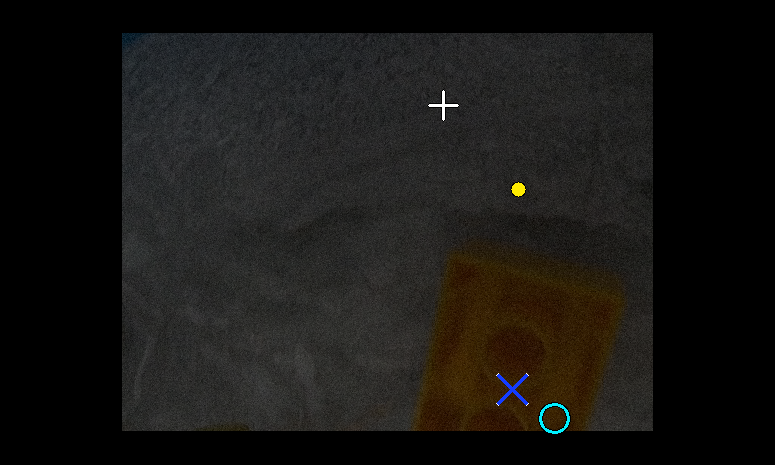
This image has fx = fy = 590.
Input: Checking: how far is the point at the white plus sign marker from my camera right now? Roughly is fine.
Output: 12 cm.
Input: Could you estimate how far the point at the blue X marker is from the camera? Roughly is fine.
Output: 11 cm.
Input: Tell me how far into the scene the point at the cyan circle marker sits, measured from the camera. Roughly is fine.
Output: 10 cm.
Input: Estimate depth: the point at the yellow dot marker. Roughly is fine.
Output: 12 cm.
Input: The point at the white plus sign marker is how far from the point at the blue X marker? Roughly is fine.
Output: 6 cm.
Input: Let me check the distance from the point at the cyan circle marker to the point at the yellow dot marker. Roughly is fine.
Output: 5 cm.
